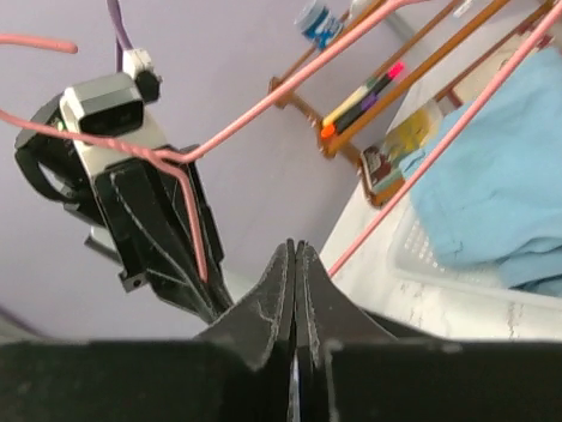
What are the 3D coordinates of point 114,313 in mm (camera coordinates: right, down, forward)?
(-312, 192, 902)

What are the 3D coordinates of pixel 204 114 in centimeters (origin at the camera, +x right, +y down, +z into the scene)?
(-15.6, -19.8, 95.7)

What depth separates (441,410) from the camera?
31 millimetres

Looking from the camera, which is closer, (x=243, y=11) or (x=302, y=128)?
(x=243, y=11)

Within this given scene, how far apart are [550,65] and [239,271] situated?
27.52 inches

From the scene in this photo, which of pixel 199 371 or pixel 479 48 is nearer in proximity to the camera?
pixel 199 371

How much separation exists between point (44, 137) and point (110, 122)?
85mm

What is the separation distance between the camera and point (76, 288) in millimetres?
869

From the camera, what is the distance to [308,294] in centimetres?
10.1

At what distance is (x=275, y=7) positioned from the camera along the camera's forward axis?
101.0cm

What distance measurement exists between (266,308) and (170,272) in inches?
9.86

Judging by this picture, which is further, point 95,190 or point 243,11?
point 243,11

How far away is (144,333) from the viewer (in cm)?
93.1

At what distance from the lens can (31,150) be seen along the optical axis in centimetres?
36.0

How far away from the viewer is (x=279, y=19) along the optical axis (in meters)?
1.017

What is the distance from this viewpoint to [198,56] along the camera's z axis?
94.3cm

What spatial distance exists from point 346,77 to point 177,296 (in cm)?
88.4

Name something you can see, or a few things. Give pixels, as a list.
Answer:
- clear tray [449,265]
